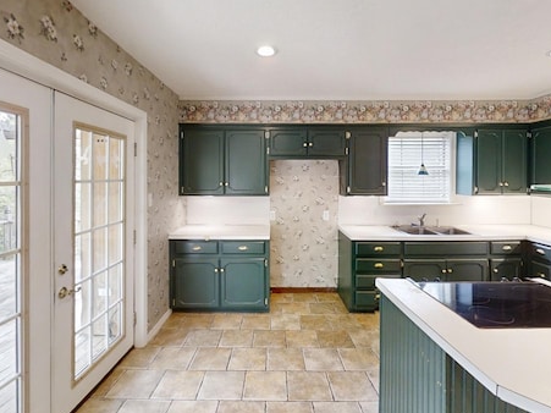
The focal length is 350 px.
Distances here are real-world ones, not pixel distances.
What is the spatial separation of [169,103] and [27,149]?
220 centimetres

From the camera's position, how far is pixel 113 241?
271cm

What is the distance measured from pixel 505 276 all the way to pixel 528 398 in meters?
3.46

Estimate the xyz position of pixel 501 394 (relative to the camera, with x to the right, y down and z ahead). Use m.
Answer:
(0.66, 0.55, 1.01)

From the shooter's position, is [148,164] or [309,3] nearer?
[309,3]

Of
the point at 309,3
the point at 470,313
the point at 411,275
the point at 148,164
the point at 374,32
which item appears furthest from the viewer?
the point at 411,275

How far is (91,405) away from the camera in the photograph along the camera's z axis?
229 cm

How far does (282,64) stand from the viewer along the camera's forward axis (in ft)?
9.88

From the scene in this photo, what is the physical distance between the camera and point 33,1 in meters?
1.70

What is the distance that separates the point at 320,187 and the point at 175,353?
265 cm

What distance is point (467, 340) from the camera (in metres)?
1.29

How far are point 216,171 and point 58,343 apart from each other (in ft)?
8.40

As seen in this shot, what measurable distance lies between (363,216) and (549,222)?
216 cm

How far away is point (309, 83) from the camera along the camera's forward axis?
359 cm

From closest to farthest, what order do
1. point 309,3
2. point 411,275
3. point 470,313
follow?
point 470,313
point 309,3
point 411,275

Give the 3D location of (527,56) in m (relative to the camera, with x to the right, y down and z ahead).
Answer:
(2.05, -1.22, 2.85)

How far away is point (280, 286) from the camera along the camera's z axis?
4.68 meters

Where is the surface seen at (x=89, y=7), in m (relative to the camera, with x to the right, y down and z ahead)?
(-1.10, -1.18, 2.06)

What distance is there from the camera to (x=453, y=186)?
4495 millimetres

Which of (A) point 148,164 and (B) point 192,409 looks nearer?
(B) point 192,409

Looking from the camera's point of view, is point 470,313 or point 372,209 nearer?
point 470,313

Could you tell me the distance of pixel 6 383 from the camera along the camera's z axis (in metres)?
1.66

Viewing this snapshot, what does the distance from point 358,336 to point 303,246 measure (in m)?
1.53
